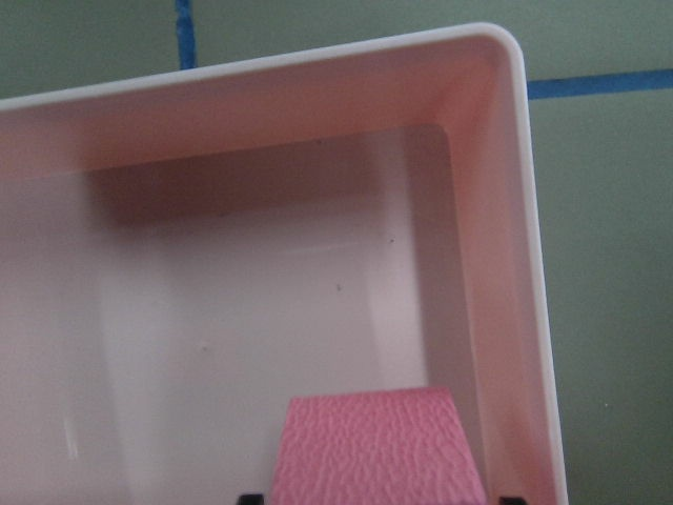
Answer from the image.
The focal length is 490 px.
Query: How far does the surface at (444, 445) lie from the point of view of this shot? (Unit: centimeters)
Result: about 17.0 cm
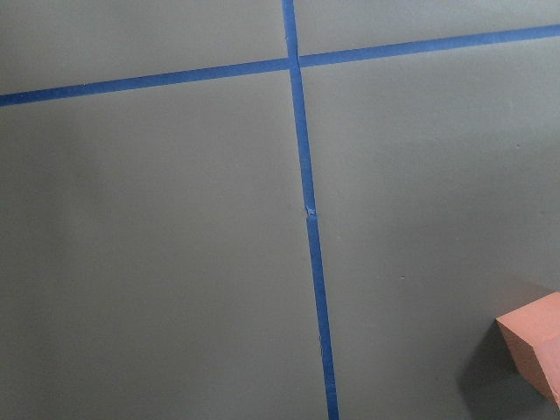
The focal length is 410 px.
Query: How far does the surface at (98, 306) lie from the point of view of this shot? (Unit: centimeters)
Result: about 37.6 cm
